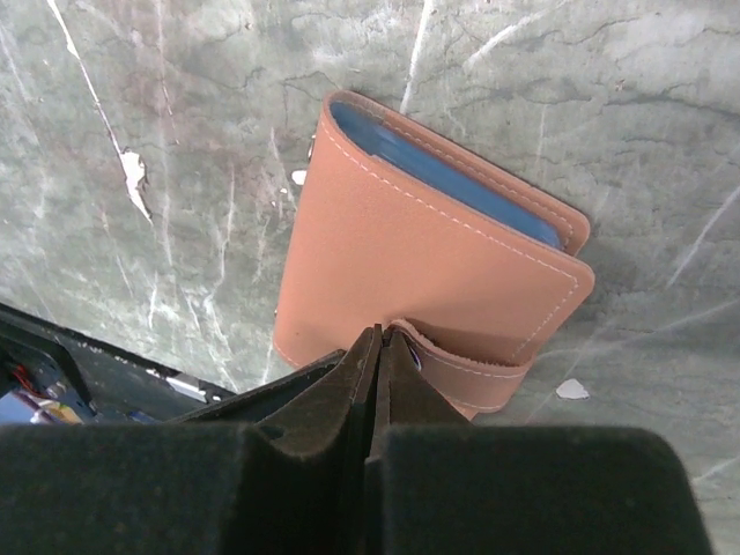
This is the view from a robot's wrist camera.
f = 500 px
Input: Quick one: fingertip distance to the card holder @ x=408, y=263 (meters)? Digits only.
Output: 0.03
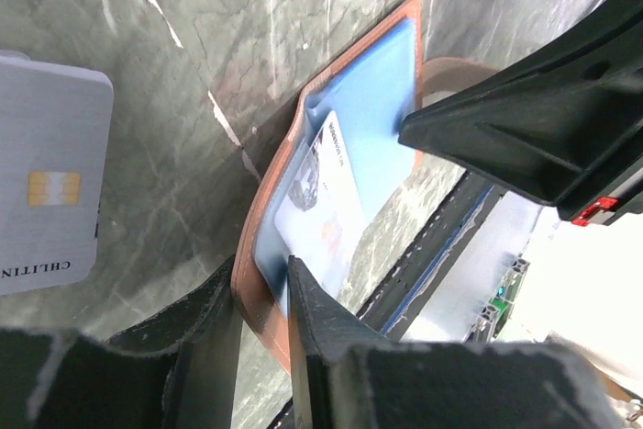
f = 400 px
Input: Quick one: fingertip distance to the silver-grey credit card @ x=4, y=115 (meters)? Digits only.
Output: 0.09
